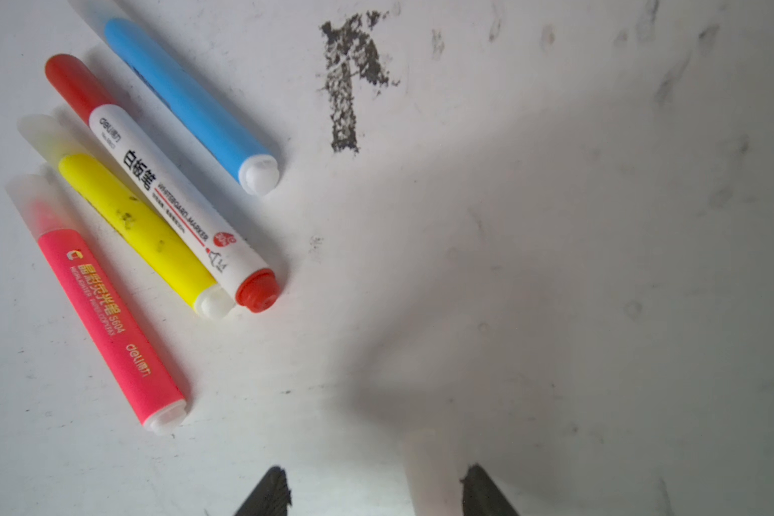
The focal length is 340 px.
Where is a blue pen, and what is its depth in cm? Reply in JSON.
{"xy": [248, 162], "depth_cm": 11.4}
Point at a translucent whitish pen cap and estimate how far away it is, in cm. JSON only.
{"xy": [37, 197], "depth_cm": 15.2}
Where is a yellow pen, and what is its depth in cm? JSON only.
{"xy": [131, 216], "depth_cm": 13.0}
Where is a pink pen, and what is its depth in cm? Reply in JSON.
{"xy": [158, 402], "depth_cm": 12.6}
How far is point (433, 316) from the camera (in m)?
0.11
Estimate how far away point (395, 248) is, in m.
0.11
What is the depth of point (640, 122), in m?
0.09
